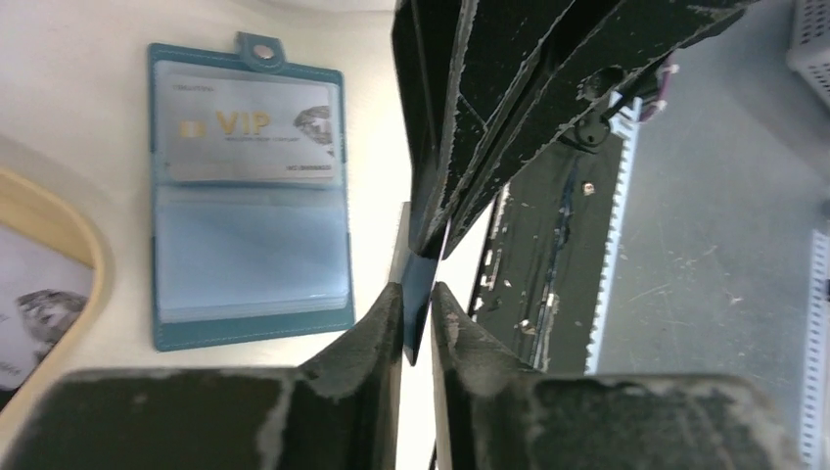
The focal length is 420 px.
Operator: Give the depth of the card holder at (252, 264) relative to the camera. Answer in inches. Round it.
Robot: 9 inches.
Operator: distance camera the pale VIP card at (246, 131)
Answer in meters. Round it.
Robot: 0.23 meters.
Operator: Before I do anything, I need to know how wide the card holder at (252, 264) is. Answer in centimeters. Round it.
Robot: 10 centimeters.
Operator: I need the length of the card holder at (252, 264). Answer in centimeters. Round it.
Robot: 17 centimeters.
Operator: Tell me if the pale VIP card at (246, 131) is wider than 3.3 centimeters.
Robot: Yep.
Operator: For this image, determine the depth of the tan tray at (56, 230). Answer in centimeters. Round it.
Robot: 19 centimeters.
